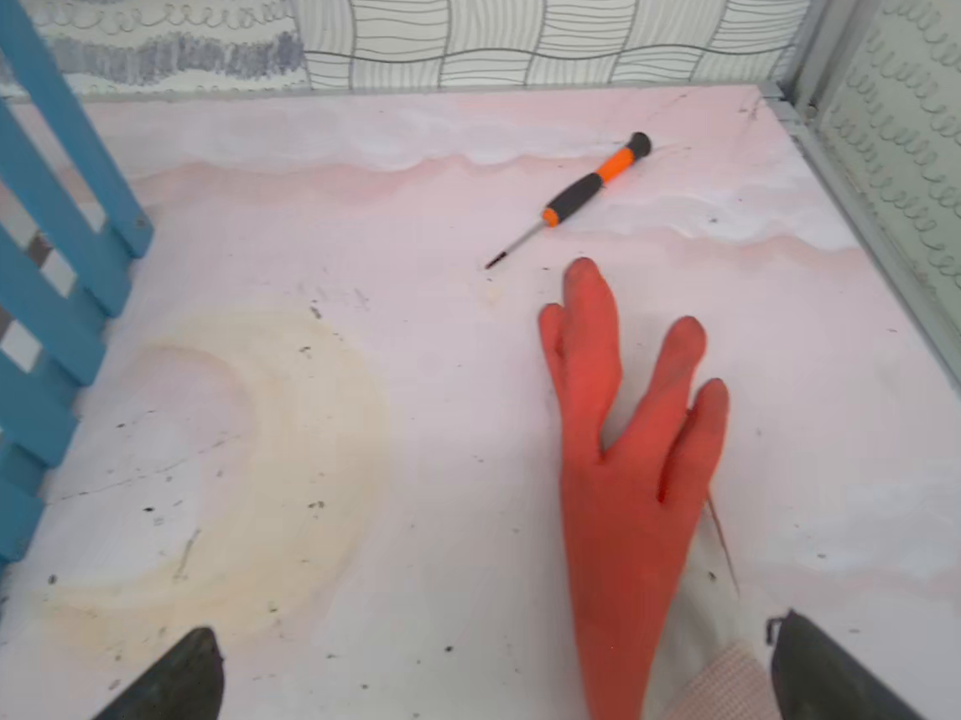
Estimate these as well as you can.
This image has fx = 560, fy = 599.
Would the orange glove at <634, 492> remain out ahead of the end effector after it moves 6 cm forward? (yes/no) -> yes
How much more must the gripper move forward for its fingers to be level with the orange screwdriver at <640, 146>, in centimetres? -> 30.4
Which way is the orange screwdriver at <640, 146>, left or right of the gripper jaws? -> right
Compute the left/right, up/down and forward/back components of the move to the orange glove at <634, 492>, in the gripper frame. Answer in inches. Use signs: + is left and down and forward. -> (-2.0, 2.0, 3.8)
